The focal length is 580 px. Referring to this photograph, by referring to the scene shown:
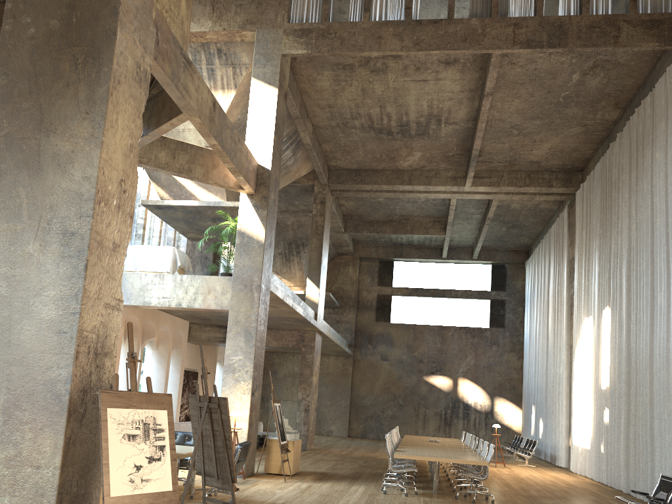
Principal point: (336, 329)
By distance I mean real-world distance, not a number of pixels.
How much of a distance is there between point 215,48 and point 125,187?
938cm

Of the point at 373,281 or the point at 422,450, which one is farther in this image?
the point at 373,281

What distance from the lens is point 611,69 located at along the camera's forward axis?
12860mm

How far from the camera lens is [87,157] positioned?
15.5ft

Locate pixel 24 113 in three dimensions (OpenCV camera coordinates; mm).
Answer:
(-2627, -1829, 4865)

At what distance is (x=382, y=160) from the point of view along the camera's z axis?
60.6ft

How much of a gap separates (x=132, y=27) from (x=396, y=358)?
77.0 ft

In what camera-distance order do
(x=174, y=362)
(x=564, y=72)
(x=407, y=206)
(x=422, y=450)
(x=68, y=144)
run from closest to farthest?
(x=68, y=144), (x=422, y=450), (x=564, y=72), (x=174, y=362), (x=407, y=206)

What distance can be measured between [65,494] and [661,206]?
11694 millimetres

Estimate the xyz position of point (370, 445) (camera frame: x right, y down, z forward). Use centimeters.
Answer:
(138, 461, 2308)

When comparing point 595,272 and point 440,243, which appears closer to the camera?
point 595,272

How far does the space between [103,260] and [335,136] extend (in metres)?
13.4

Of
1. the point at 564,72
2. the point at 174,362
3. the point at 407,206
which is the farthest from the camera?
the point at 407,206

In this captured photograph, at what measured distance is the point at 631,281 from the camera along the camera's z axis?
42.6 ft

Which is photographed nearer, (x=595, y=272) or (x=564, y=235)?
(x=595, y=272)

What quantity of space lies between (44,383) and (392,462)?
7.40 metres

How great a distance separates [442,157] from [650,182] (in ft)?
23.4

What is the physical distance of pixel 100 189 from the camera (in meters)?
4.71

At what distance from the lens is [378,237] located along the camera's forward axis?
27.0 meters

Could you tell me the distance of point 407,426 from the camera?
2723 cm

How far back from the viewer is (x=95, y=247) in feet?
15.4

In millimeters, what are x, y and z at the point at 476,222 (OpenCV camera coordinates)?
(5796, -4441, 23747)

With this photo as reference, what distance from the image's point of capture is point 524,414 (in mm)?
25278
